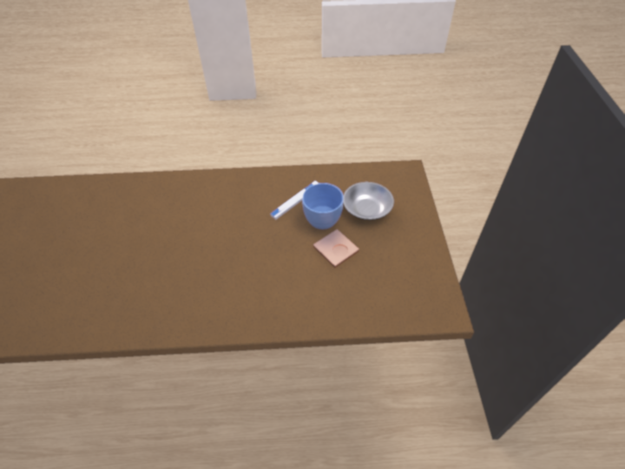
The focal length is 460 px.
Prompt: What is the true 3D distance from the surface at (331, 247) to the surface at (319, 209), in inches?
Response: 4.7

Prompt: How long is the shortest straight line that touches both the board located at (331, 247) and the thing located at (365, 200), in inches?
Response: 2.0

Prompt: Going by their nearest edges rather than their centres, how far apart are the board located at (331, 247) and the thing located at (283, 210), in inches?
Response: 4.8

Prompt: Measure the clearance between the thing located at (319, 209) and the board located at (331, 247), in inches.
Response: 0.6

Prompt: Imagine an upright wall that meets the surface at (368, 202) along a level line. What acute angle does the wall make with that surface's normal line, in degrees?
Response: 1

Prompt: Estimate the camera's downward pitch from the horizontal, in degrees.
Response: 51

